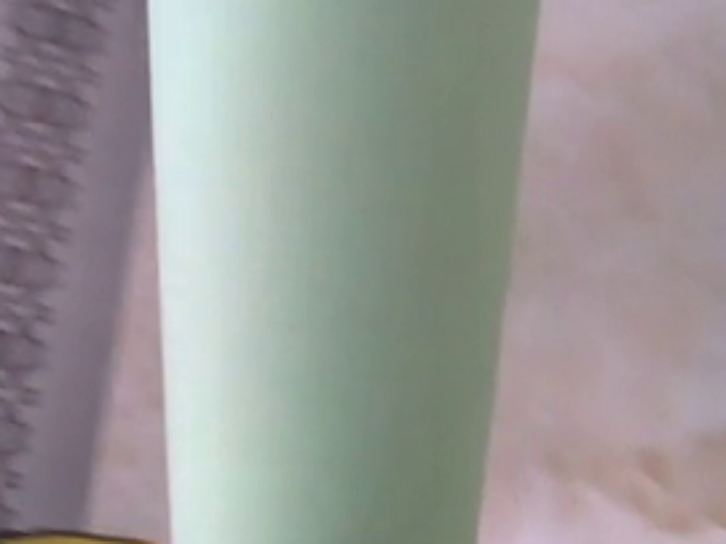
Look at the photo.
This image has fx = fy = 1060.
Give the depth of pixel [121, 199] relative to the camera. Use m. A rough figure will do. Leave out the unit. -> 0.75
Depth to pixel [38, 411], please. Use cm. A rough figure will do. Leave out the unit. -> 72
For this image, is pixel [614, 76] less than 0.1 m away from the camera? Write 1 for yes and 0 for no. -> 0
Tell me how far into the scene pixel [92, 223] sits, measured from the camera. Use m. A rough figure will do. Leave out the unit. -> 0.74
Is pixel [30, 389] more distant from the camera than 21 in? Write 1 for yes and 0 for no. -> 1
